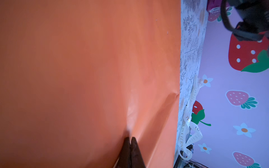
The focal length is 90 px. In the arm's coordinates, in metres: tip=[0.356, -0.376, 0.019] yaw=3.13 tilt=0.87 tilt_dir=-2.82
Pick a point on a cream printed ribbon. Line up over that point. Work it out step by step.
Cream printed ribbon: at (188, 131)
Going straight down, the gripper lands at: (127, 140)
Gap right in the image ≈ 0.303 m
Gap up in the image ≈ -0.146 m (measured in the arm's xy plane; from this camera angle, the point appears above the landing spot)
Image right, in the arm's axes = (cos(yaw), sin(yaw)) = (cos(3.13), sin(3.13)) = (-1.000, 0.012)
Image up, in the arm's axes = (-sin(yaw), cos(yaw)) = (-0.012, -1.000)
Move = gap right × image right + gap up × image up = 0.303 × (-1.000, 0.012) + (-0.146) × (-0.012, -1.000) = (-0.301, 0.150) m
New position = tip + move = (0.356, -0.376) + (-0.301, 0.150) = (0.055, -0.226) m
Length of the move = √((-0.301)² + 0.150²) = 0.336 m
Lined up already (within 0.02 m)? 0.336 ≥ 0.02, so no
